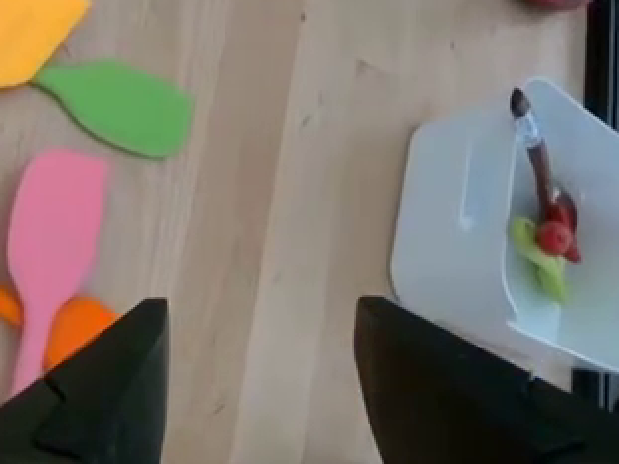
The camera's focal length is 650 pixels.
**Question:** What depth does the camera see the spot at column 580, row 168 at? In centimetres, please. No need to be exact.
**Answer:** 48 cm

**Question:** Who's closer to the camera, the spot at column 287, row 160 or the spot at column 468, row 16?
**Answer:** the spot at column 287, row 160

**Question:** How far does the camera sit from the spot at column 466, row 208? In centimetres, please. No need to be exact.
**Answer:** 38 cm

